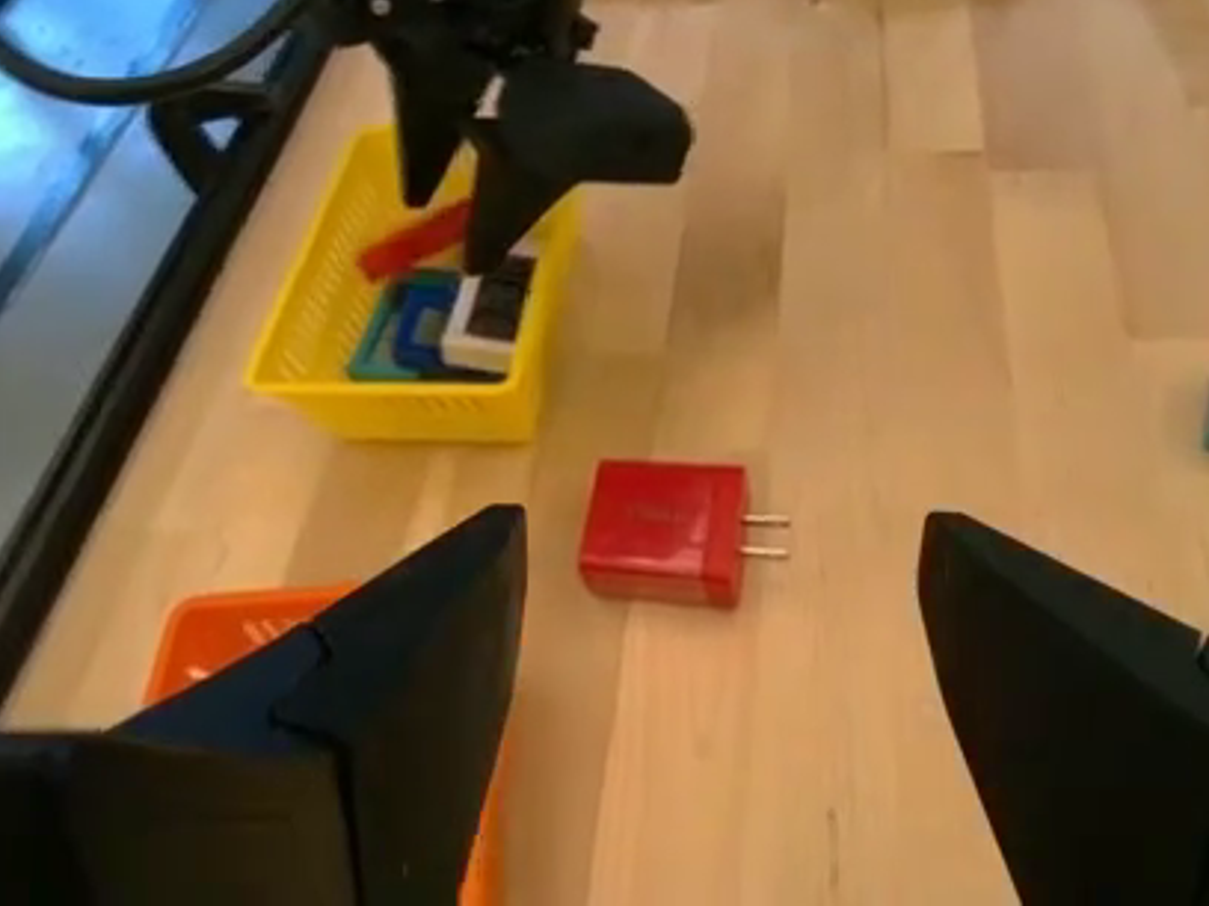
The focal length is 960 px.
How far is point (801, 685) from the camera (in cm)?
32.2
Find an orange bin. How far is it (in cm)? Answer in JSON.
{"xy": [223, 626], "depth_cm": 31.7}
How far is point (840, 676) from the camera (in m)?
0.322
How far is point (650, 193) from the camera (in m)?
0.477
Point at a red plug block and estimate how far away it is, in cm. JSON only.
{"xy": [665, 522], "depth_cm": 33.9}
